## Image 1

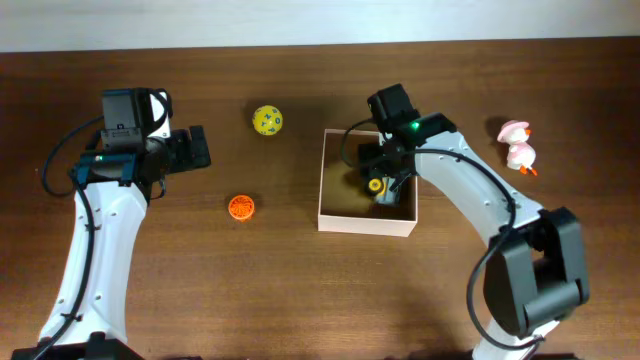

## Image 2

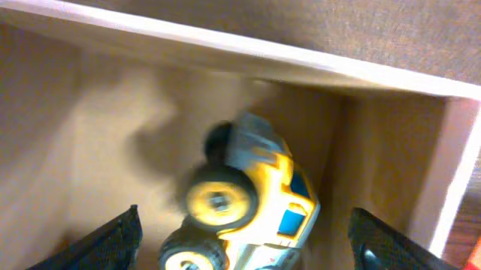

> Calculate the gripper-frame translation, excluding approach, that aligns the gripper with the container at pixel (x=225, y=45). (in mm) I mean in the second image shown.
4 millimetres left / 65 millimetres up
